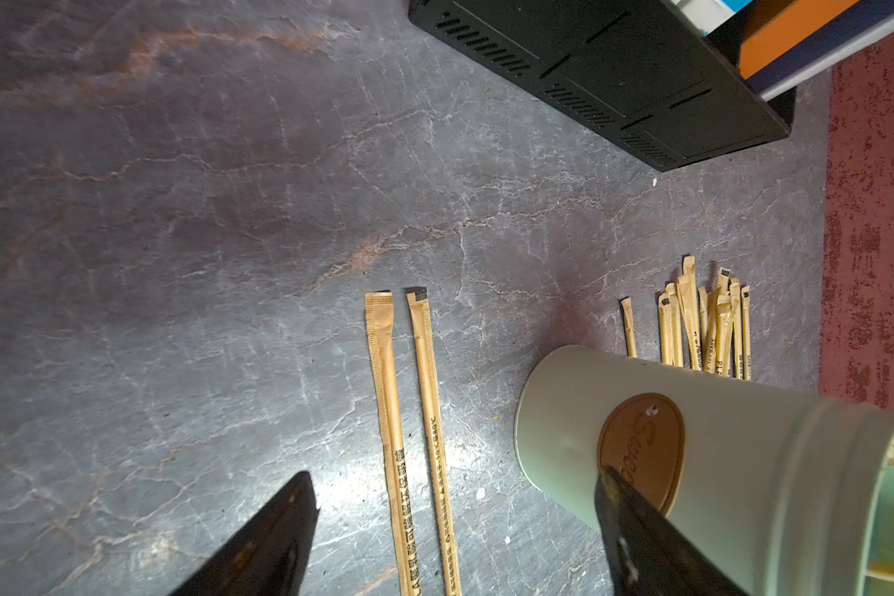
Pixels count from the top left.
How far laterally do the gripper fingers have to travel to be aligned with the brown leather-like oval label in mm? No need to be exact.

90 mm to the right

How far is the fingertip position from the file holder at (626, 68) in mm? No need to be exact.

225 mm

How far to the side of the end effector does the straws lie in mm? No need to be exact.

37 mm to the left

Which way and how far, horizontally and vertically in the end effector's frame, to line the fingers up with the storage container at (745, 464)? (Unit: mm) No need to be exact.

113 mm to the right / 25 mm down

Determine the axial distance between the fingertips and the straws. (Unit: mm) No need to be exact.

80 mm

